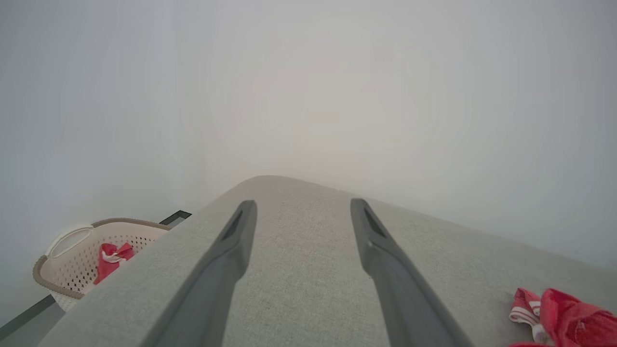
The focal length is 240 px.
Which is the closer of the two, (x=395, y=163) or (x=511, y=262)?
(x=511, y=262)

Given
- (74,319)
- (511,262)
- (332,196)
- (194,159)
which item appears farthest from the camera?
(194,159)

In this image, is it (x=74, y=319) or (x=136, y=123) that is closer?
(x=74, y=319)

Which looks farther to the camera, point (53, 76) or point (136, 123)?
point (136, 123)

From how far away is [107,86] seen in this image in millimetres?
528

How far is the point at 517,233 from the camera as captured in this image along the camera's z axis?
1.642ft

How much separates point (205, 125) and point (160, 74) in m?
0.177

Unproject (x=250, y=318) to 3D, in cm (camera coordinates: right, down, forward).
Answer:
(-5.7, 15.4, 23.6)

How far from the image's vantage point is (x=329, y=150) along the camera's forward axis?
0.587 metres

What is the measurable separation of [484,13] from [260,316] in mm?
585

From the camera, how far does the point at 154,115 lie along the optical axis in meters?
0.670

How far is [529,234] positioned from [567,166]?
0.529ft

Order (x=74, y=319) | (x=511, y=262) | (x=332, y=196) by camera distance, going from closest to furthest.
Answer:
1. (x=74, y=319)
2. (x=511, y=262)
3. (x=332, y=196)

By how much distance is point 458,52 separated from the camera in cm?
43.8

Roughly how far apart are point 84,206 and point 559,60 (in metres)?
1.030

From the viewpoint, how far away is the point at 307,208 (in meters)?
0.418

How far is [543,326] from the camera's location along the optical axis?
0.713 ft

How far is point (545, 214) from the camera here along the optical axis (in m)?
0.471

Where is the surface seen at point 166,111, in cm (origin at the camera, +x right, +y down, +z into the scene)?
(-41.9, -16.5, 70.1)

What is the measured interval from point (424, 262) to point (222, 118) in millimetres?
593

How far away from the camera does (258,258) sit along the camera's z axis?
303 mm

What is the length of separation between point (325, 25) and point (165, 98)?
499mm

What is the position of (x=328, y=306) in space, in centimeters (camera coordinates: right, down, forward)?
(2.4, 15.1, 25.3)
